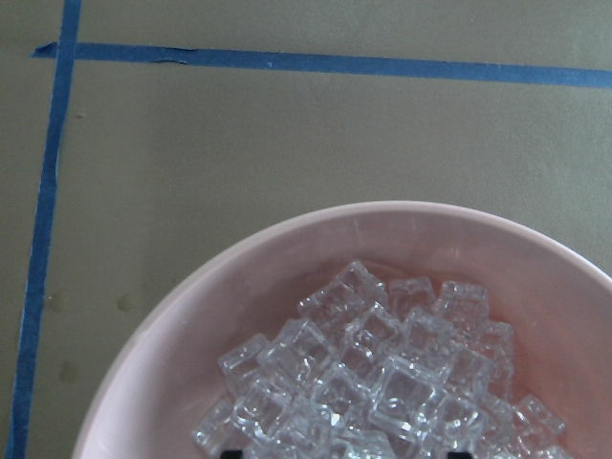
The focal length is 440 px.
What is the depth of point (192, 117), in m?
0.24
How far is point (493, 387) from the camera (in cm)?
19.1
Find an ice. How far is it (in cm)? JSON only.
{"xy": [408, 294], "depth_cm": 19.4}
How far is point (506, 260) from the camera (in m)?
0.16
